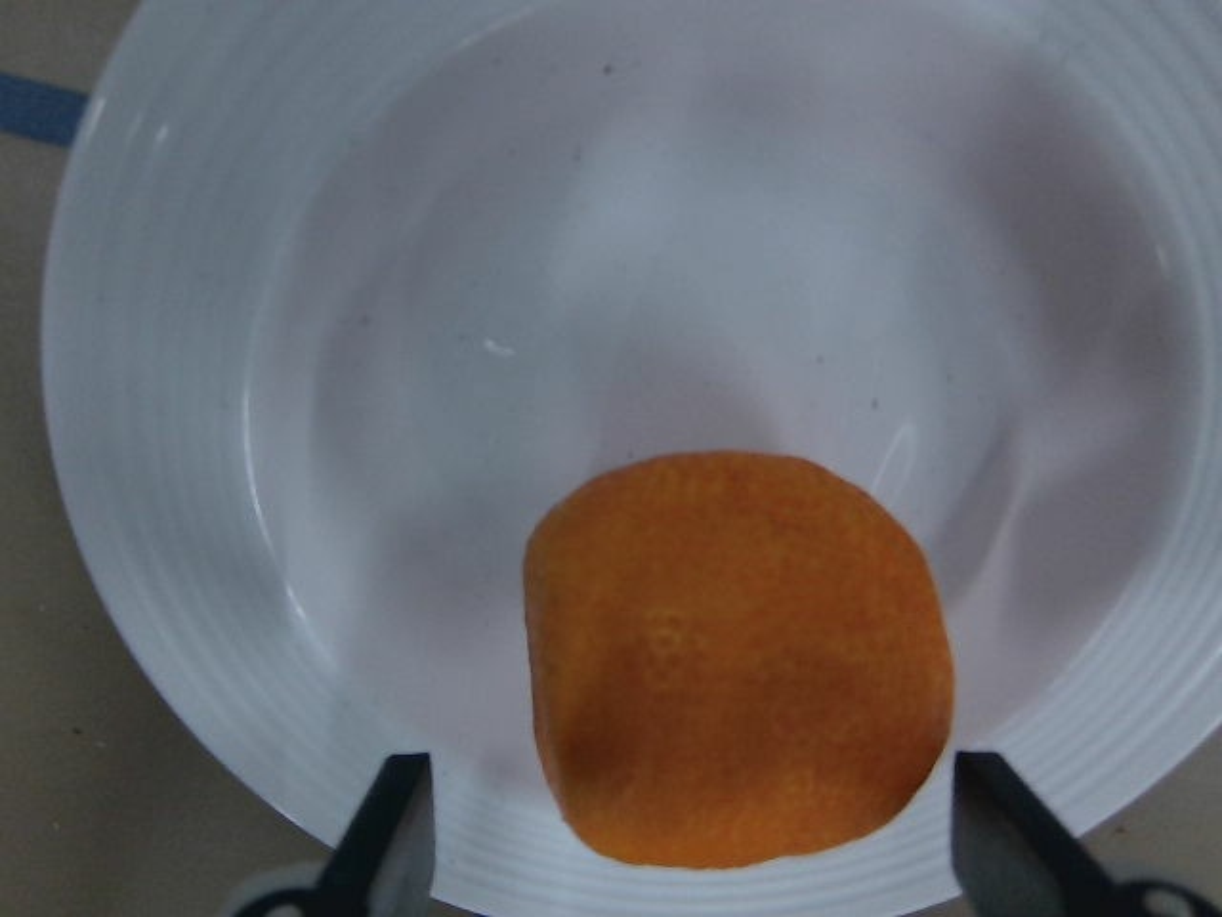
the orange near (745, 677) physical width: 2.6 inches.
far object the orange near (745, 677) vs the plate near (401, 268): The plate.
